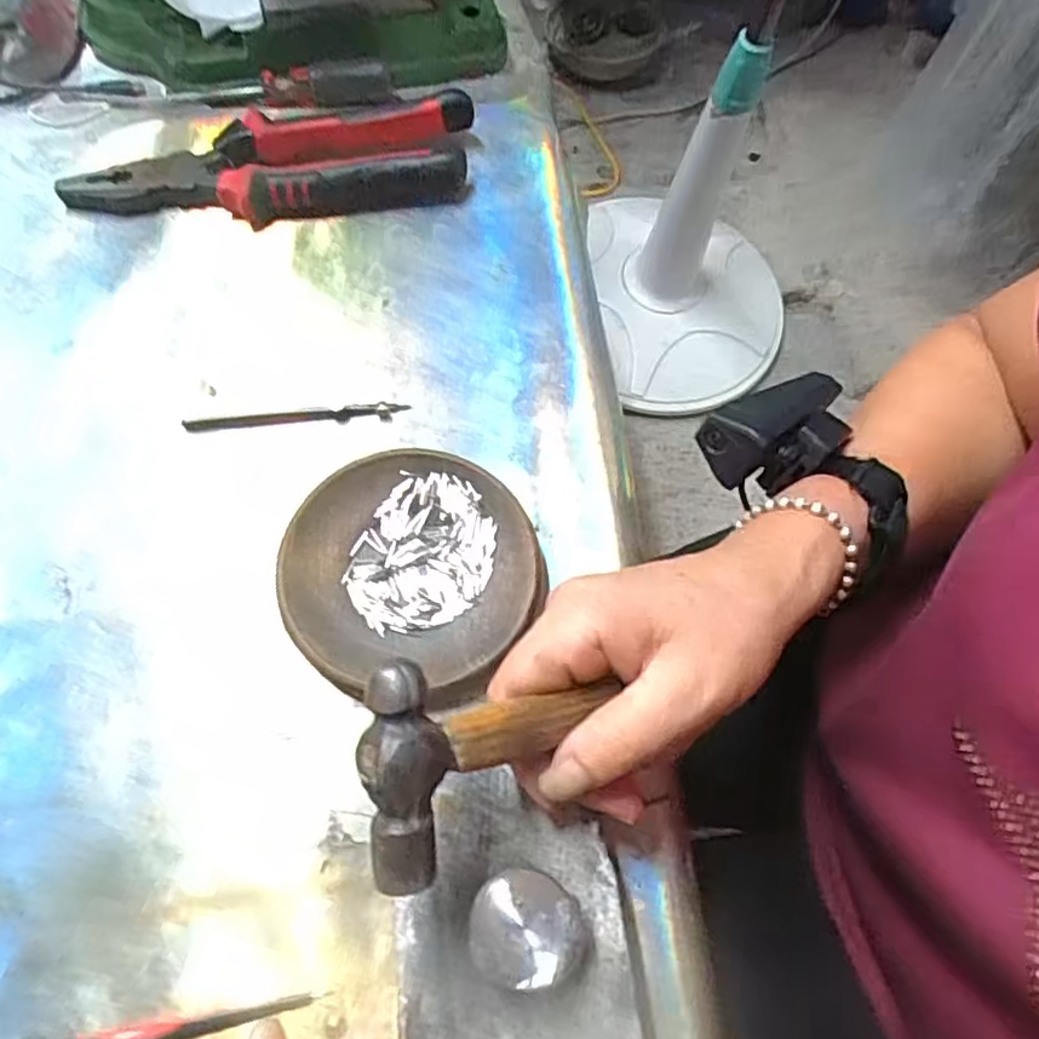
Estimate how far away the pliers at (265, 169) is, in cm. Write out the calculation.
Edge pixels: (55, 190), (464, 151)
Actual size across the view ≈ 22.9 cm
Size in pixels = sqrt((464 - 55)^2 + (190 - 151)^2) = 411 px
Focal length ≈ 730 px
Distance = focal length * actual size / size in pixels = 730 * 22.9 / 411 = 40.7 cm
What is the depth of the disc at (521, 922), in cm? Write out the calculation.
Edge pixels: (527, 868), (527, 993)
Actual size across the view ≈ 4.2 cm
Size in pixels = 993 - 868 = 125 px
Distance = focal length * actual size / size in pixels = 730 * 4.2 / 125 = 24.5 cm
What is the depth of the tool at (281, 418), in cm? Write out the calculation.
Edge pixels: (182, 425), (409, 409)
Actual size across the view ≈ 11.3 cm
Size in pixels = sqrt((409 - 182)^2 + (425 - 409)^2) = 228 px
Distance = focal length * actual size / size in pixels = 730 * 11.3 / 228 = 36.2 cm
